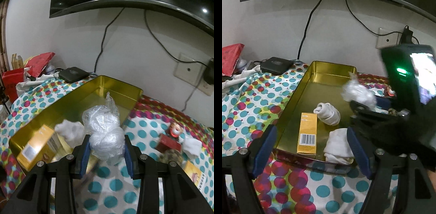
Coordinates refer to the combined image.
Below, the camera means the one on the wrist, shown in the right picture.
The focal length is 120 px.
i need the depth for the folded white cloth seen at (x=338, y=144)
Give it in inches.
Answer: 7.2 in
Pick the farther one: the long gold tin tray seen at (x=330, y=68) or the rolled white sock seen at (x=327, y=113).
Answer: the long gold tin tray
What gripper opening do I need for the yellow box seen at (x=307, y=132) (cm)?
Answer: 3.0 cm
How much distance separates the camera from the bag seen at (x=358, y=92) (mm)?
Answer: 215 mm
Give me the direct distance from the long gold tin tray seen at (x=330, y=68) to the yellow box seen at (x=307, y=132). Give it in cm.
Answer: 28.9 cm
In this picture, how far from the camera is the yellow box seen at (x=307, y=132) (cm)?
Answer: 20.1 cm
